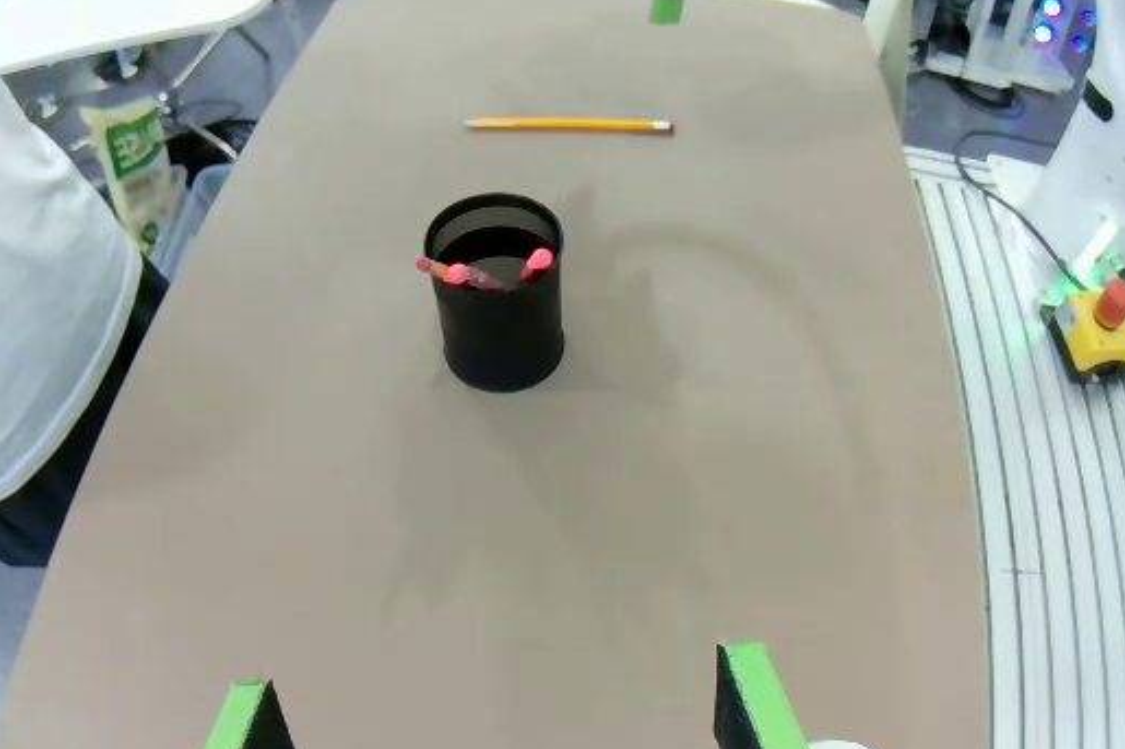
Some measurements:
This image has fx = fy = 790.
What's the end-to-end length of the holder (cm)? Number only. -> 12.6
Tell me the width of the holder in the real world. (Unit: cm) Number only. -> 7.3
